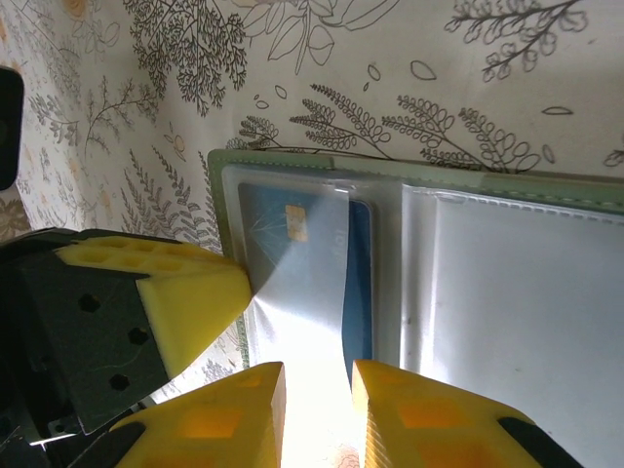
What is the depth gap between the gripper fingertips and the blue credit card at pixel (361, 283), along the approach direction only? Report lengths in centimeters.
2.1 cm
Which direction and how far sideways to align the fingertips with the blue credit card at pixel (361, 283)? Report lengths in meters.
0.012 m to the right
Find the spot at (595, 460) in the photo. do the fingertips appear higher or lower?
higher
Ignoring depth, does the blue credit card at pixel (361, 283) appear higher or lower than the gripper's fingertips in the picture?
higher
